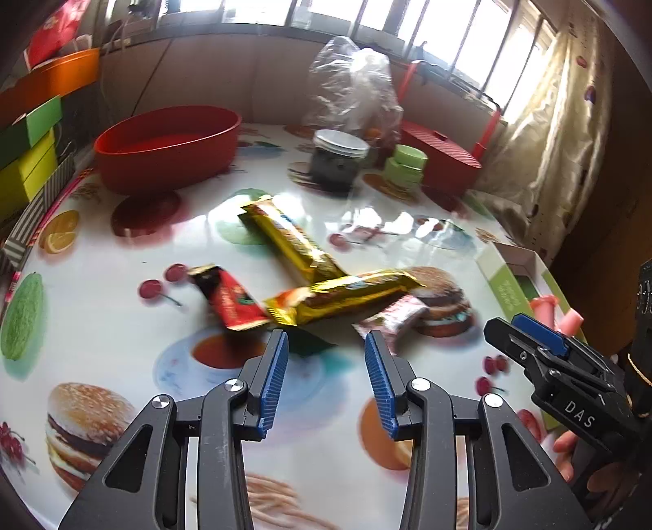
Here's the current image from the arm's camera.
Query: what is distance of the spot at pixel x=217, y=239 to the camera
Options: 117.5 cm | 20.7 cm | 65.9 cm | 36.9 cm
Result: 20.7 cm
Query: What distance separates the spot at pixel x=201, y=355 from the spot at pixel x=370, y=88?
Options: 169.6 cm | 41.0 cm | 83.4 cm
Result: 41.0 cm
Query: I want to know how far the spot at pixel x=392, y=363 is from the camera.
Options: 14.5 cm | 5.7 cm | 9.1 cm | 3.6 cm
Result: 9.1 cm
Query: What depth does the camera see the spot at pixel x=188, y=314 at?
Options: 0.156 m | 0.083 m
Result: 0.156 m
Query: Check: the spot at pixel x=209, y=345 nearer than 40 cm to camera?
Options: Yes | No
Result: Yes
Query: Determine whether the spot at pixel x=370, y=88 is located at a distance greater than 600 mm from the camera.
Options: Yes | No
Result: No
